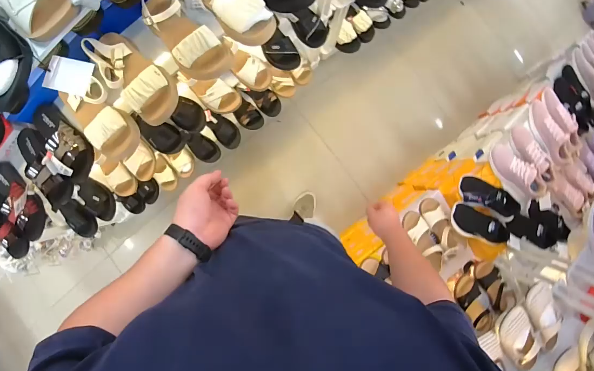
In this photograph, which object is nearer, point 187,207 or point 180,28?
point 187,207

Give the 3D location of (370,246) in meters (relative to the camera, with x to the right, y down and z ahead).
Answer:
(0.288, 0.230, 1.246)

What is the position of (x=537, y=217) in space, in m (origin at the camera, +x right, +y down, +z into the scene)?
(0.921, 0.095, 1.007)

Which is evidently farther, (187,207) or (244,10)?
(244,10)

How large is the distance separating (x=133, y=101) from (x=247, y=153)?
3.589 feet

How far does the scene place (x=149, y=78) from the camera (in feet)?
1.88

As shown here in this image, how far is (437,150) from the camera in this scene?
1.65m

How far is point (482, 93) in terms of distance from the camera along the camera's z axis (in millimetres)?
1680

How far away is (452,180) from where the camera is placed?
3.988 feet

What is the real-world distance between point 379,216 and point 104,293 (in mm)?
610

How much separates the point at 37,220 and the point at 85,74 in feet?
1.56

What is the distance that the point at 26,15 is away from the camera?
0.839ft

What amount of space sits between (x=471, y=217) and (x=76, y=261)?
2037mm

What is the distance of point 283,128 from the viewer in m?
1.65

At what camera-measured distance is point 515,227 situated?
1.03 meters

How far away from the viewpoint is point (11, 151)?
0.62 metres

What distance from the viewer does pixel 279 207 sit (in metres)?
1.67

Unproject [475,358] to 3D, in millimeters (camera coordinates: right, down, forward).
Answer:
(180, 157, 254)

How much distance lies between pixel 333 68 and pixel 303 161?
49.7cm

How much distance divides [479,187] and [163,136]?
1.04 m
